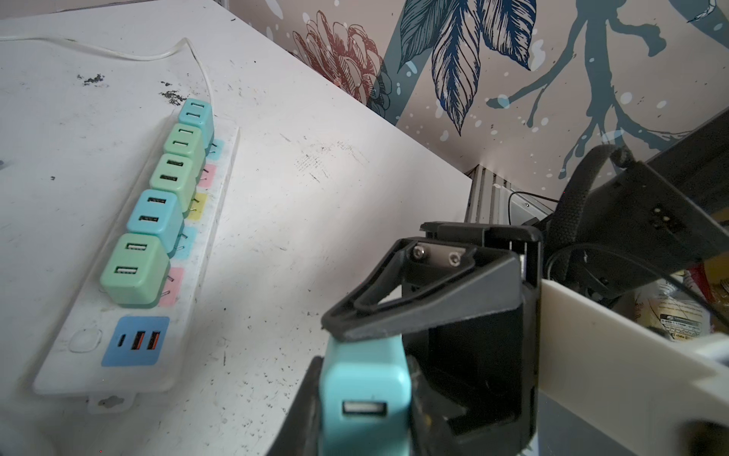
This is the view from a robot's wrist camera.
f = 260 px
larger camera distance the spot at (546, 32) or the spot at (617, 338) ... The spot at (546, 32)
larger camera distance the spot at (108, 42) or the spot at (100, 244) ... The spot at (108, 42)
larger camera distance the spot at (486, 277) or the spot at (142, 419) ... The spot at (142, 419)
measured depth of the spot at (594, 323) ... 100 mm
